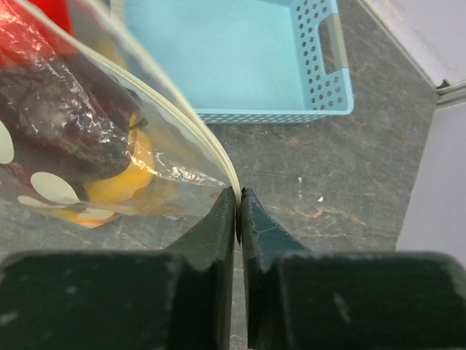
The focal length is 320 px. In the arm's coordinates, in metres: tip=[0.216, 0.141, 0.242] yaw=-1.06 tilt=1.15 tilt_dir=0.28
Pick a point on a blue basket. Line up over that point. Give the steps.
Blue basket: at (228, 25)
Going straight down, the gripper lands at: (142, 208)
Gap right in the picture ≈ 0.099 m
Gap up in the picture ≈ 0.253 m
Picture right, in the arm's axes = (cos(yaw), sin(yaw)) = (cos(-1.06), sin(-1.06)) = (0.489, -0.872)
Picture up, in the arm's axes = (-sin(yaw), cos(yaw)) = (0.872, 0.489)
Move = gap right × picture right + gap up × picture up = 0.099 × (0.489, -0.872) + 0.253 × (0.872, 0.489) = (0.269, 0.037) m
New position = tip + move = (0.216, 0.141) + (0.269, 0.037) = (0.485, 0.178) m
Distance to move = √(0.269² + 0.037²) = 0.272 m
Already lined up (within 0.02 m)? 0.272 ≥ 0.02, so no
